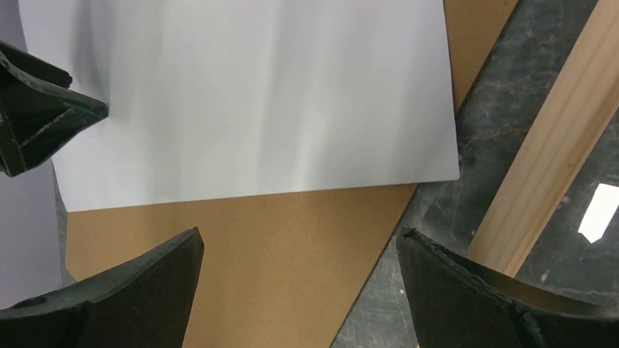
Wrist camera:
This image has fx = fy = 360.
Measured at the fingertips, my distance to the brown cardboard at <295, 244> is 5.9 cm.
